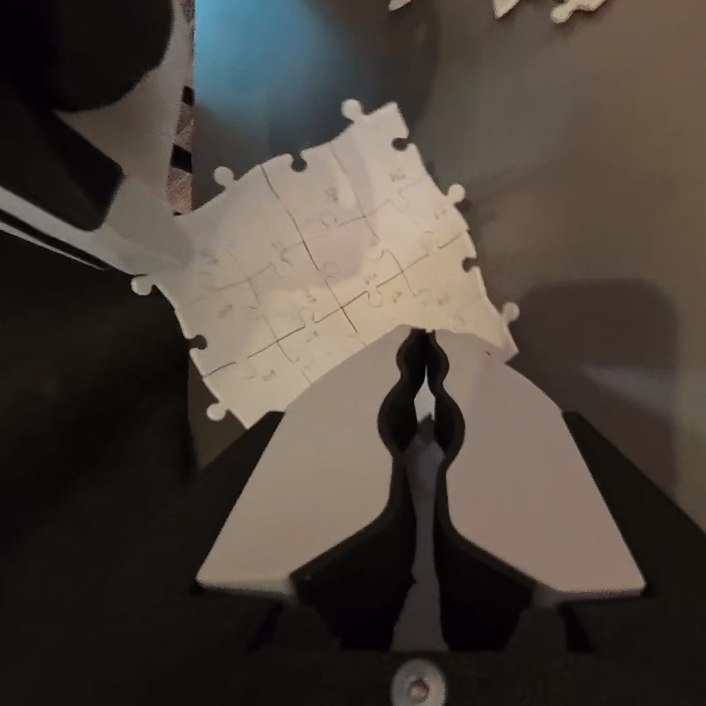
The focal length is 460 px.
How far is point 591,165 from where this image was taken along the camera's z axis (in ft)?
0.454

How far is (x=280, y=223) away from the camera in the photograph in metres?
0.170

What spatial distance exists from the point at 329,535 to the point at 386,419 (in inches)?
1.15

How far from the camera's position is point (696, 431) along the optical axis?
0.106 m

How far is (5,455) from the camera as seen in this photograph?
0.236 metres

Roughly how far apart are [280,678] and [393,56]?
0.238 metres

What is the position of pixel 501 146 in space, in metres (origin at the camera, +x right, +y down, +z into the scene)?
(0.056, -0.075, 0.165)

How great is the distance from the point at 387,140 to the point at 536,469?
134 millimetres

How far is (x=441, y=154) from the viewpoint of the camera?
0.185 metres

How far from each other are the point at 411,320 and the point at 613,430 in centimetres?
7.9

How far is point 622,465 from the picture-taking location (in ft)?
0.246

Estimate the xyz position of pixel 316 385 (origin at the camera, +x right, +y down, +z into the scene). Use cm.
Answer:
(-0.7, 0.7, 10.4)

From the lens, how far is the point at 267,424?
0.308 feet

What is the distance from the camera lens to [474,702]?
0.148ft

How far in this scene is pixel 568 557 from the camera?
0.202 feet

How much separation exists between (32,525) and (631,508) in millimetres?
257

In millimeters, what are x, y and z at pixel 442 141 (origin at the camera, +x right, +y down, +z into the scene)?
(38, -85, 186)
